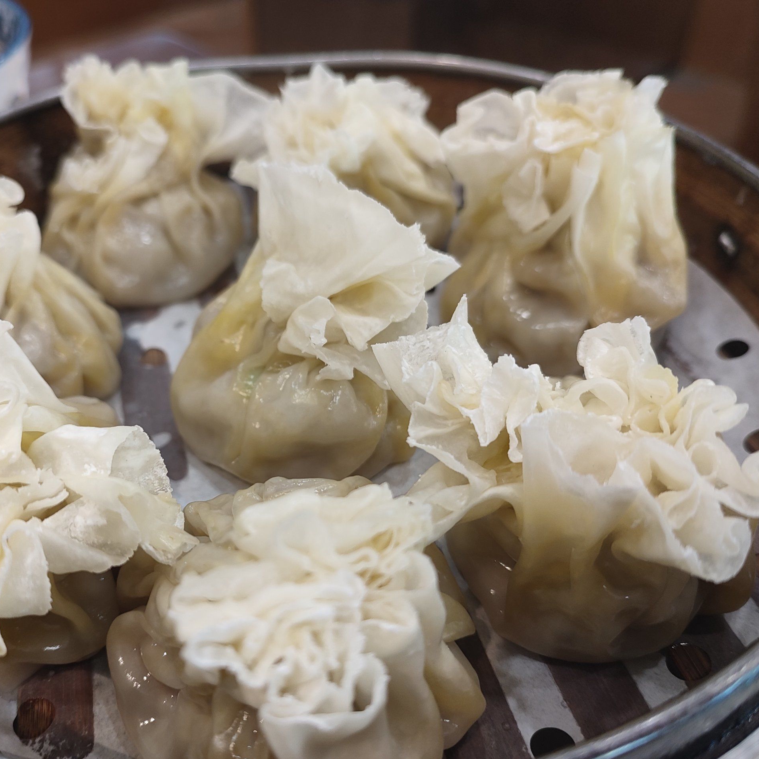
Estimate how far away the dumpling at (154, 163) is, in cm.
21.4
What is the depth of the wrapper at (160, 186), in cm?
21.4
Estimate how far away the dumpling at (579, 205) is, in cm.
18.7
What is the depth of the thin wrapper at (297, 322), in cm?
16.4
